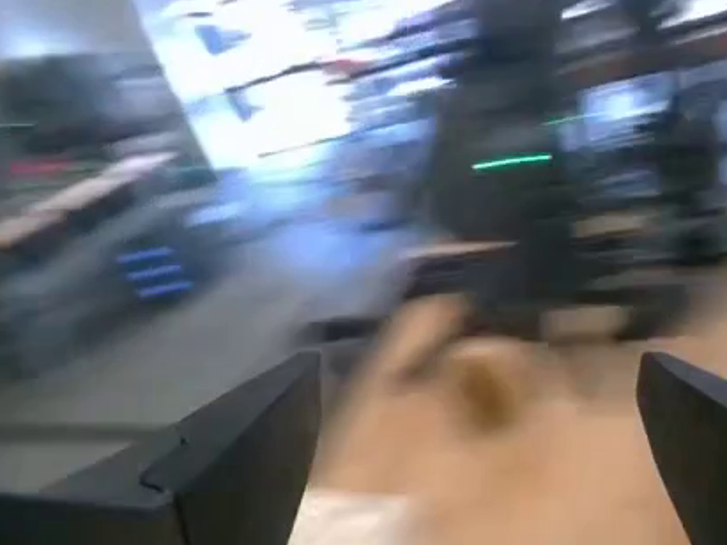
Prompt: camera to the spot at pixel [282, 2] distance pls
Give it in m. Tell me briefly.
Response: Its depth is about 3.82 m.

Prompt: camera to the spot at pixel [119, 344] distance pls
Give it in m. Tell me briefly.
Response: Its depth is about 3.65 m.

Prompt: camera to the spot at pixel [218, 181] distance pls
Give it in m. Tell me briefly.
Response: Its depth is about 4.18 m.

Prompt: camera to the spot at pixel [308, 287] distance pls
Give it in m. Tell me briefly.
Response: Its depth is about 3.32 m.

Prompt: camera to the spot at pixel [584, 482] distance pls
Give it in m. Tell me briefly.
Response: Its depth is about 0.41 m.

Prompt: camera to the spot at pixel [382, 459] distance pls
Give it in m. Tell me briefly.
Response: Its depth is about 0.53 m.

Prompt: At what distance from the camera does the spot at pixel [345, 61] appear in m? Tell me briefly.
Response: It's roughly 3.87 m from the lens.

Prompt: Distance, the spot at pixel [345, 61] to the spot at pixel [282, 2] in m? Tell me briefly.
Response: I get 0.54 m.

